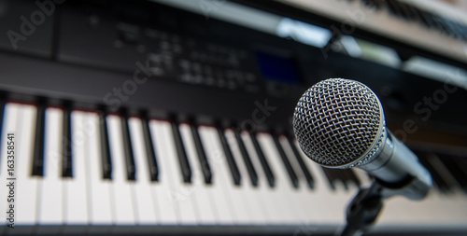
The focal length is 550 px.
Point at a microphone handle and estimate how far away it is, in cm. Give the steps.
Pixel: (400, 170)
Endpoints: (380, 152), (426, 194)
Span in the image = sqrt((426 - 380)**2 + (194 - 152)**2) = 62 px
Real span ~ 4.9 cm
Distance = focal length * real span / span in the image = 550 * 4.9 / 62 = 43.5 cm
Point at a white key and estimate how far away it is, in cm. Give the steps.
Pixel: (25, 167)
Endpoints: (25, 105), (26, 224)
Span in the image = sqrt((26 - 25)**2 + (224 - 105)**2) = 119 px
Real span ~ 10.5 cm
Distance = focal length * real span / span in the image = 550 * 10.5 / 119 = 48.5 cm
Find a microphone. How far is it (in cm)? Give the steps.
Pixel: (356, 136)
Endpoints: (302, 95), (427, 191)
Span in the image = sqrt((427 - 302)**2 + (191 - 95)**2) = 158 px
Real span ~ 11.1 cm
Distance = focal length * real span / span in the image = 550 * 11.1 / 158 = 38.6 cm
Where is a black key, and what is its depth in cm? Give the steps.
Pixel: (39, 141)
Endpoints: (37, 175), (41, 101)
Span in the image = sqrt((41 - 37)**2 + (175 - 101)**2) = 74 px
Real span ~ 6.9 cm
Distance = focal length * real span / span in the image = 550 * 6.9 / 74 = 51.3 cm
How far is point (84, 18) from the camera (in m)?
0.600
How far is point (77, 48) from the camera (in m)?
0.570
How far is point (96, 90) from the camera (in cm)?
55.6
